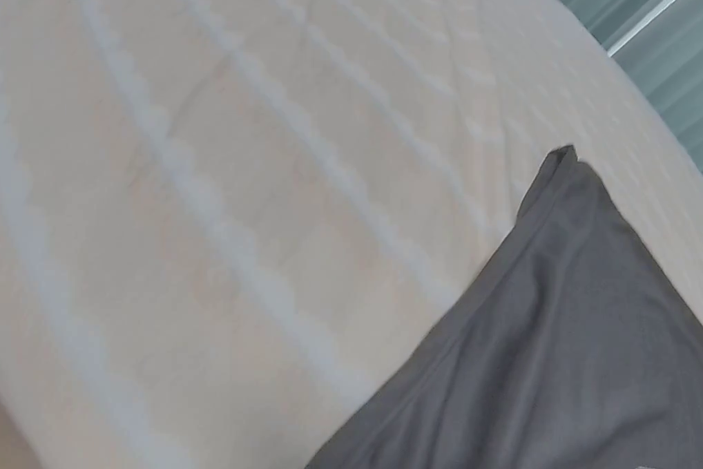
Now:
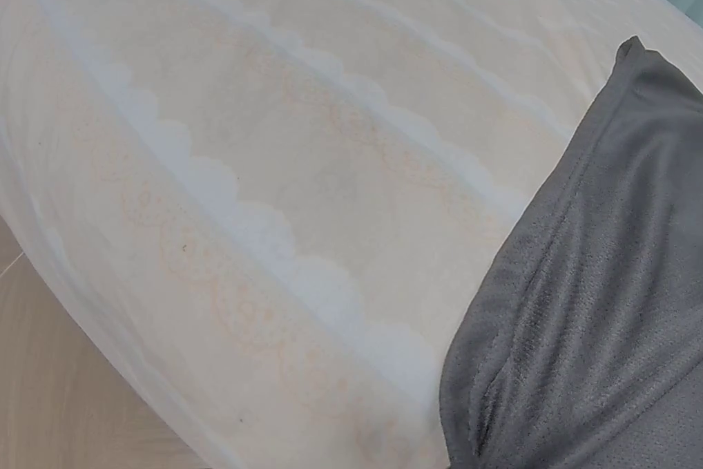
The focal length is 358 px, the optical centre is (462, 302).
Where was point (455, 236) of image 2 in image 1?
[285, 419]
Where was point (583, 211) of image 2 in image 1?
[416, 390]
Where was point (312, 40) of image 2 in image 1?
[203, 162]
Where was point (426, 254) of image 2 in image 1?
[256, 437]
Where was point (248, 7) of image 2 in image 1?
[155, 99]
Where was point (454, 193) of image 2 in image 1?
[293, 372]
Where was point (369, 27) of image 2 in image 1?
[268, 143]
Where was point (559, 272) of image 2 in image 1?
[372, 456]
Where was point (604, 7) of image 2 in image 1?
[552, 99]
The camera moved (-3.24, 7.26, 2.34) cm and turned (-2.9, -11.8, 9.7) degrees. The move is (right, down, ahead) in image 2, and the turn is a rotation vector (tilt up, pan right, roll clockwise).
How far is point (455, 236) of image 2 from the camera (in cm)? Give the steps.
In image 1: (285, 419)
Lens distortion: too large to triangulate
Depth by eye ≈ 12.4 cm
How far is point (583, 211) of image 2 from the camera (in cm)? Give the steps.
In image 1: (416, 390)
Lens distortion: small
Corrected for the turn = (416, 390) rotated by (2.9, 11.8, -9.7) degrees = (504, 371)
Shift in y = 371 − 211 = 160 px
Pixels from centre = 371 − 302 = 69 px
Depth = (focal length × move down − pixels from centre × move ahead) ÷ shift = (358 × 7.26 − 69 × 2.34) ÷ 160 = (2599.08 − 161.46) ÷ 160 = 2437.62 ÷ 160 = 15.2 cm
